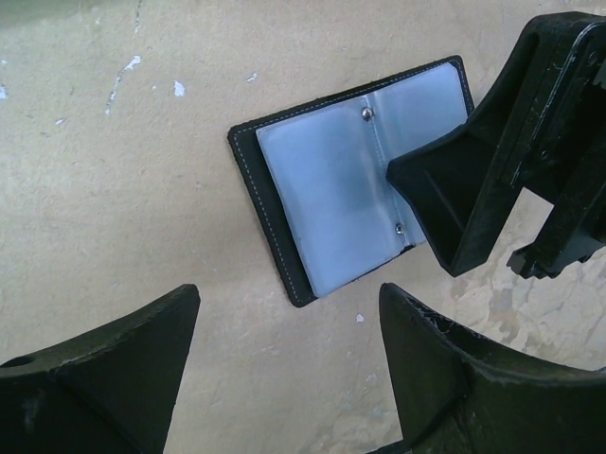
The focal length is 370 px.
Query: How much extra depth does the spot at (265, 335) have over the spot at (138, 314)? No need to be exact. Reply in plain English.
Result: The spot at (265, 335) is more remote from the camera than the spot at (138, 314) by 4 inches.
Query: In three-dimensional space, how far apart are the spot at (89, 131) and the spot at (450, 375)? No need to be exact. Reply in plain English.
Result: The estimated distance from the spot at (450, 375) to the spot at (89, 131) is 7 inches.
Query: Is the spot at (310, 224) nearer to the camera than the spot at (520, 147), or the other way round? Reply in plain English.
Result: Depth-wise, of the spot at (520, 147) and the spot at (310, 224), the nearer is the spot at (520, 147).
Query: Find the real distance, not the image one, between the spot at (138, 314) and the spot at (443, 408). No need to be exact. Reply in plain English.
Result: The segment joining the spot at (138, 314) and the spot at (443, 408) has a length of 3 inches.
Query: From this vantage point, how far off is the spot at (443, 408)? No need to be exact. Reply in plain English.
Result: From the viewpoint of this photo, the spot at (443, 408) is 3 inches away.
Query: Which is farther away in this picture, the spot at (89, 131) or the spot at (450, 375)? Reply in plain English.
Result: Of the spot at (89, 131) and the spot at (450, 375), the camera is farther from the spot at (89, 131).
